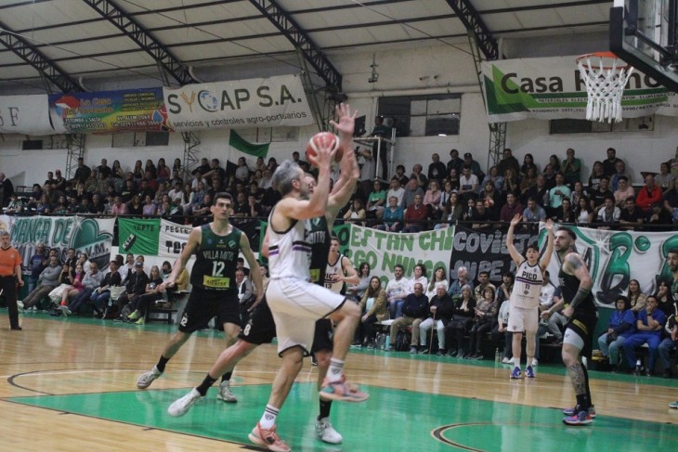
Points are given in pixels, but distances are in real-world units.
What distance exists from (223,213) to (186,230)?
15.6m

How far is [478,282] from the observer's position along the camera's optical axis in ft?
63.8

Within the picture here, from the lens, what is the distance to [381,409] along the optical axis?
9.02m

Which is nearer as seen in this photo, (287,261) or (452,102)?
(287,261)

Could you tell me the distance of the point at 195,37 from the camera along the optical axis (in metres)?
28.5

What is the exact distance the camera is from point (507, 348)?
58.1 feet

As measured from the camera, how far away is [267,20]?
1032 inches

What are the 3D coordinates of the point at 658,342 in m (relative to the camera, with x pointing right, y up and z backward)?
(6.11, -2.22, -16.22)

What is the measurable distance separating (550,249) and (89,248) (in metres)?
17.7

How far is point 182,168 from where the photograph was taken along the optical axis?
30453mm

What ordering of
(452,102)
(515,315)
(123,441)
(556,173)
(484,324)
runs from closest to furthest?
(123,441) → (515,315) → (484,324) → (556,173) → (452,102)

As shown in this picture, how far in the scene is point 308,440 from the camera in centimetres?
692

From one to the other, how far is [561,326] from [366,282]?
4.72 meters

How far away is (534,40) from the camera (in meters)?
24.2

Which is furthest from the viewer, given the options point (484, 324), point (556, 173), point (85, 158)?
point (85, 158)

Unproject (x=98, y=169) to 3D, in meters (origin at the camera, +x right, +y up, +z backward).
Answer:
(-9.05, 2.13, -31.98)

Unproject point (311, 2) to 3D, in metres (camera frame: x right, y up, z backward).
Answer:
(-0.80, 6.55, -24.83)

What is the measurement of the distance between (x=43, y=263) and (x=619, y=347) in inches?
715

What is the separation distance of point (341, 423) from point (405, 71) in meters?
20.1

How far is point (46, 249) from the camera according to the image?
90.8 ft

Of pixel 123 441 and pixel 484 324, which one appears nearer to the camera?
pixel 123 441

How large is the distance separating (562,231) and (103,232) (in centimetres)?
1970

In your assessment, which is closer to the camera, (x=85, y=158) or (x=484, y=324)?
(x=484, y=324)
